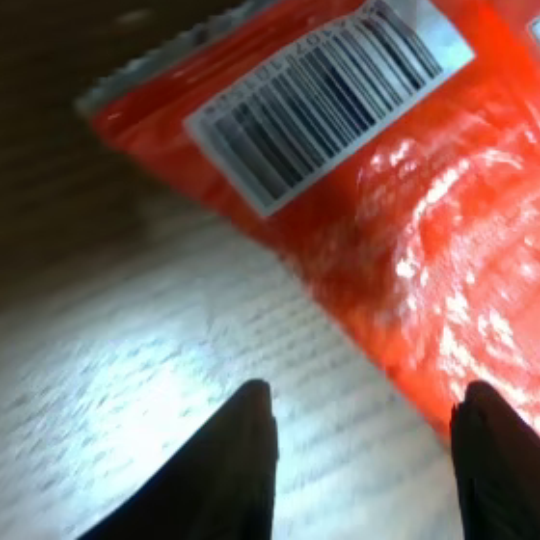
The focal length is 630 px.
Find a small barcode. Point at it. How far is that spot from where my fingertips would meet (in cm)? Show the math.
Where the fingertips would meet: pixel (353, 416), depth: about 9.5 cm
Small barcode: pixel (319, 99), depth: about 10.1 cm
Ahead = object depth - fingertip depth = 10.1 - 9.5 = 0.6 cm
Right of the fingertips: about -0.5 cm
Down from the fingertips: about -4.9 cm
Distance = sqrt(ahead^2 + right^2 + down^2) = sqrt(0.6^2 + (-0.5)^2 + (-4.9)^2) = 5.0 cm
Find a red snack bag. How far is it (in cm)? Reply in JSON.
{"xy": [467, 116], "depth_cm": 10.8}
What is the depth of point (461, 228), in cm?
11.2
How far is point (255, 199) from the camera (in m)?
0.103
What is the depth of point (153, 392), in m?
0.126
